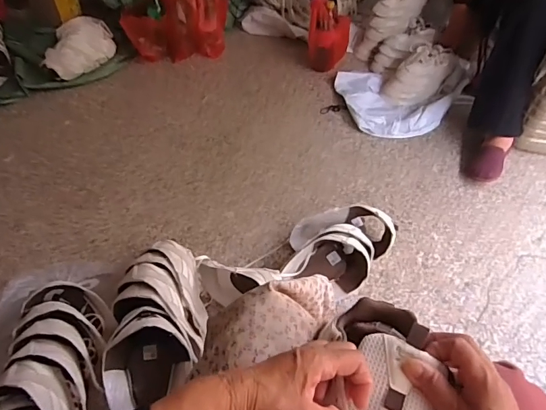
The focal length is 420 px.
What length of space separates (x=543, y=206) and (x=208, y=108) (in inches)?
41.40

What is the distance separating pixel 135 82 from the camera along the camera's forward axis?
1.499m

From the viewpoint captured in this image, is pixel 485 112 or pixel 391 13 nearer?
pixel 485 112

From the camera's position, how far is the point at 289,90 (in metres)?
1.528

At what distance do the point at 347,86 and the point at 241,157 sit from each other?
0.489m

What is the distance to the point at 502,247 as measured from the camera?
1102 mm

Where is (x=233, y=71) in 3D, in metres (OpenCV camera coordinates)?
(-0.157, -0.509, 1.600)

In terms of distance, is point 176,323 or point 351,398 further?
point 176,323

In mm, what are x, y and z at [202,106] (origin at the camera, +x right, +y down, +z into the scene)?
(-249, -344, 1448)

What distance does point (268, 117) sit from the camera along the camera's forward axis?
142.4 cm

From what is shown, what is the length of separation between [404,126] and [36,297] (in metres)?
1.164

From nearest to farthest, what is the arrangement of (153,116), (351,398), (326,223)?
(351,398) → (326,223) → (153,116)

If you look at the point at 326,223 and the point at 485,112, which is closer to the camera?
the point at 326,223

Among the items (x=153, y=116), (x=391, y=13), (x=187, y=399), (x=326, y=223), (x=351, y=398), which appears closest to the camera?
(x=187, y=399)

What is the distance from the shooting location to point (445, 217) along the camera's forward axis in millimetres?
1158

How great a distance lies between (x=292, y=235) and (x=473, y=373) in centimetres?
69.9

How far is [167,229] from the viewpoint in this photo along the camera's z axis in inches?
42.35

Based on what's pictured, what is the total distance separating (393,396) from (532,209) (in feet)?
3.368

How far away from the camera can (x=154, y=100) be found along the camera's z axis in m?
1.448

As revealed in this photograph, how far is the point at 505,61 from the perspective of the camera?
1.227 metres

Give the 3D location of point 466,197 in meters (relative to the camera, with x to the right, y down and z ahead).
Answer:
(0.536, -0.020, 1.218)

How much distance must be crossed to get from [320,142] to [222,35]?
0.687 meters

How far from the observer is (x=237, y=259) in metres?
1.028
